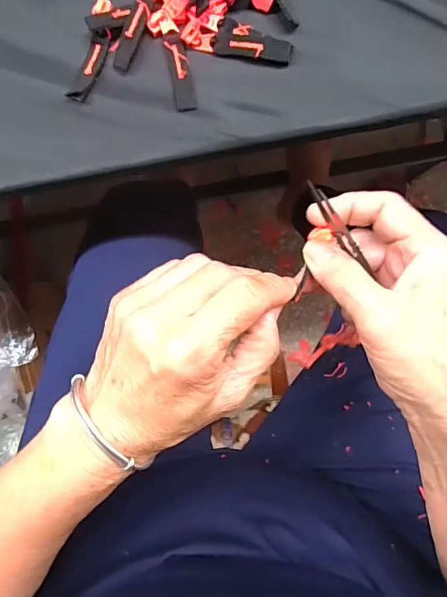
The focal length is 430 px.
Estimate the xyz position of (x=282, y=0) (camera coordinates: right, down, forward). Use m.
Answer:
(0.036, -0.182, 0.265)

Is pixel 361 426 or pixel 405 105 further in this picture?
pixel 361 426

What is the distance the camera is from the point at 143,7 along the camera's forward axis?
0.265 meters

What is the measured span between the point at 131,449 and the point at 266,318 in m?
0.095

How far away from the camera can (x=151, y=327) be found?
0.626 ft

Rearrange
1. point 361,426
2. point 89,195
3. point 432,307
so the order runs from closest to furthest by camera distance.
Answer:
1. point 432,307
2. point 361,426
3. point 89,195

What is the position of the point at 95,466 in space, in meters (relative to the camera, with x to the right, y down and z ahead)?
(-0.065, 0.085, 0.219)

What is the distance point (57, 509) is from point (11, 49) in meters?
0.278

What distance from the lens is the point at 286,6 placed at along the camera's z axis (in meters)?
0.266

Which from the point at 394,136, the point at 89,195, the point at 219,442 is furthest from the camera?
the point at 394,136

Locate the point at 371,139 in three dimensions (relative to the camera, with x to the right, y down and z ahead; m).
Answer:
(0.352, -0.376, 1.026)

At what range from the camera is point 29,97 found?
0.278 meters

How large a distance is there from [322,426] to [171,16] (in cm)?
33.9

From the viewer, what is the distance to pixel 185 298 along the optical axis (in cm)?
20.3

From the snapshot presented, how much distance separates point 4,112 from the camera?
0.279m

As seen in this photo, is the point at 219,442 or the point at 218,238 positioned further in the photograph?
the point at 218,238

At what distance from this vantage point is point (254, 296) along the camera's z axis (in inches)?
7.99

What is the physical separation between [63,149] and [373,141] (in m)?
0.918

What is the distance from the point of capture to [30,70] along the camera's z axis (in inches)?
10.98

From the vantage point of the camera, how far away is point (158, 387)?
0.196 metres

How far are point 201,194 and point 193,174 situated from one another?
0.051 m

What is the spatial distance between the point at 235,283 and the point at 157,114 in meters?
0.139
